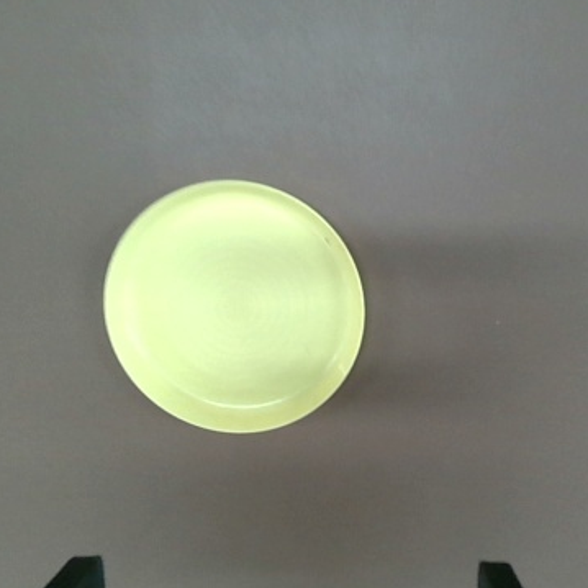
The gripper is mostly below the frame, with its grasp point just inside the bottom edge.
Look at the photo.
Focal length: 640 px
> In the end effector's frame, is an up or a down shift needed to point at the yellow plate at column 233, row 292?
up
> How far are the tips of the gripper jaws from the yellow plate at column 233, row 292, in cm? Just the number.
32.0
